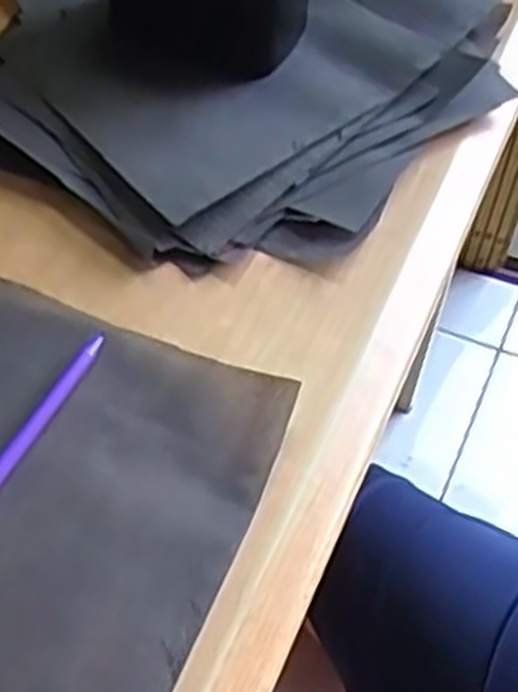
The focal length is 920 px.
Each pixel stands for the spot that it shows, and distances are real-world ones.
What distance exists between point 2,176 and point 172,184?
0.357 feet

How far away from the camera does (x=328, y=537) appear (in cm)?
43.3

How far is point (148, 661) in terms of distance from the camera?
1.261ft

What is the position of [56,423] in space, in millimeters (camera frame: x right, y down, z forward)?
(-103, 39, 459)

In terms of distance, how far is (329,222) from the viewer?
53.8 centimetres

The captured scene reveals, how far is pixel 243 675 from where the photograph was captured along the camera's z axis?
0.390m

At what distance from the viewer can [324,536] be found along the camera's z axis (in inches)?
17.06

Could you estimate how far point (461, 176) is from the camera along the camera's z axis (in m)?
0.604

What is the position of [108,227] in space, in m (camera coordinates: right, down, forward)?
(-0.088, -0.068, 0.534)

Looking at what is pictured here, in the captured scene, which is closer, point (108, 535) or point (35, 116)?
point (108, 535)

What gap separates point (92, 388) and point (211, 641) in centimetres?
14.8

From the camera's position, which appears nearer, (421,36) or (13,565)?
(13,565)

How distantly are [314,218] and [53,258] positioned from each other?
15.1 cm

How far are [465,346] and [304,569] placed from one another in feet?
3.526

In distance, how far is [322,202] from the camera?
54.3 cm

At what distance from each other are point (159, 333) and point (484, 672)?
287 mm

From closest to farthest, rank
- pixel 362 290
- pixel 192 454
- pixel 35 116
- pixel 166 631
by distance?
pixel 166 631 → pixel 192 454 → pixel 362 290 → pixel 35 116

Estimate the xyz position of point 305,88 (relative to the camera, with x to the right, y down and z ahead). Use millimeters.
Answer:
(28, -160, 597)

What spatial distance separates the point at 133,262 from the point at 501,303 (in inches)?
42.91

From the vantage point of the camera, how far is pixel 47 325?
494 mm

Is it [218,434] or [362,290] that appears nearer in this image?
[218,434]

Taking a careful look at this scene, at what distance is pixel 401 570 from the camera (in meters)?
0.610

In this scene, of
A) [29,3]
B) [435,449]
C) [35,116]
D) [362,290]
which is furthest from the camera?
[435,449]
